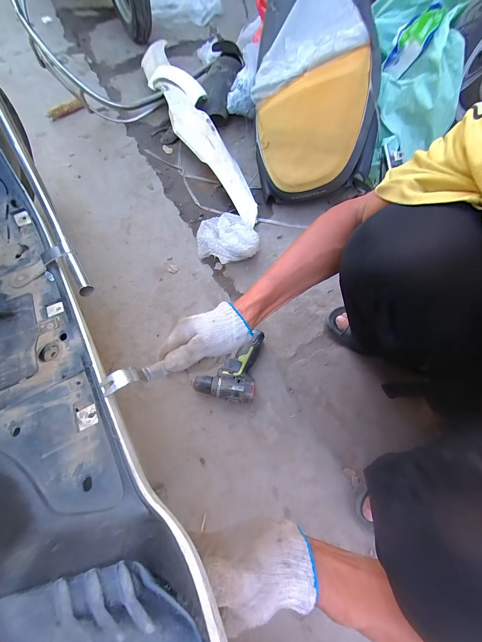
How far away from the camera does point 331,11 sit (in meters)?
0.66

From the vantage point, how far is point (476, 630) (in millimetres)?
142

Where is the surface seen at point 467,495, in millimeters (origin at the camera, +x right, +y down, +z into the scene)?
(159, 124, 174)

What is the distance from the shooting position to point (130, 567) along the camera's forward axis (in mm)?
139

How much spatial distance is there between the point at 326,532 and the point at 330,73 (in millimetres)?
1050

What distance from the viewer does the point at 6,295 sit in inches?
12.38

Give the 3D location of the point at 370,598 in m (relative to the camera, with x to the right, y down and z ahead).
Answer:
(0.124, 0.269, 0.230)

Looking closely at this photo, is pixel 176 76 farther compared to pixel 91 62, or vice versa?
pixel 91 62

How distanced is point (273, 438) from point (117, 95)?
4.434 feet

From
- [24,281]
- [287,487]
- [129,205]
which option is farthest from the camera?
[129,205]

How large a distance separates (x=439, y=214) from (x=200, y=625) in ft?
1.15

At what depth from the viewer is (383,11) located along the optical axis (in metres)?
0.84

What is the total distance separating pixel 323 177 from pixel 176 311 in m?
0.52

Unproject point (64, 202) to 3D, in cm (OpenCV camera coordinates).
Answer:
(-56.6, -37.4, 75.1)

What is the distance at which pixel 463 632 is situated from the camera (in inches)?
5.73

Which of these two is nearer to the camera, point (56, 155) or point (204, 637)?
point (204, 637)

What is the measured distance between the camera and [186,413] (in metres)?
0.54

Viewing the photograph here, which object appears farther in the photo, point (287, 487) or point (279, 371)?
point (279, 371)

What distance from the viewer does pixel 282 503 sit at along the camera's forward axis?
18.85 inches

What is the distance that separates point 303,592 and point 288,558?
0.089 ft

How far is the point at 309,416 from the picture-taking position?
55.8 cm

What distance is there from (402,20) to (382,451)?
129.0cm

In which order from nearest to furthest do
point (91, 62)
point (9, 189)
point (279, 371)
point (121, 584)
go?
point (121, 584)
point (9, 189)
point (279, 371)
point (91, 62)
